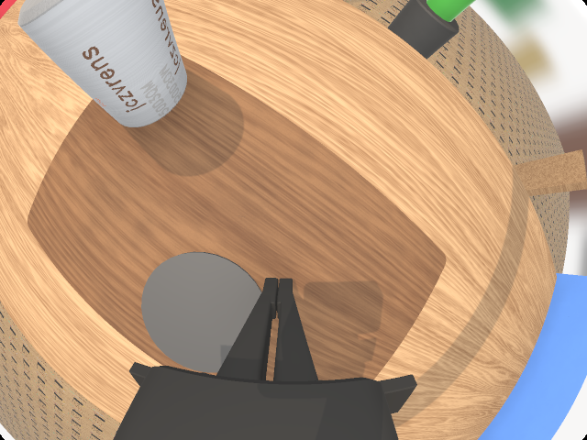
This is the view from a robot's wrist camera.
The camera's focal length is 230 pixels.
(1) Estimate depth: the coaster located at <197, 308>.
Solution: The camera is 5.1 inches from the coaster located at <197, 308>.
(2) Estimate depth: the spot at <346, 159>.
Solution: The camera is 6.3 inches from the spot at <346, 159>.
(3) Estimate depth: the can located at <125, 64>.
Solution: The camera is 2.7 inches from the can located at <125, 64>.
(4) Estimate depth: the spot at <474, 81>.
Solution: The camera is 48.3 inches from the spot at <474, 81>.
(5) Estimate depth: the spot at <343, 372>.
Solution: The camera is 6.0 inches from the spot at <343, 372>.
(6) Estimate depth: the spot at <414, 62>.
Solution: The camera is 7.3 inches from the spot at <414, 62>.
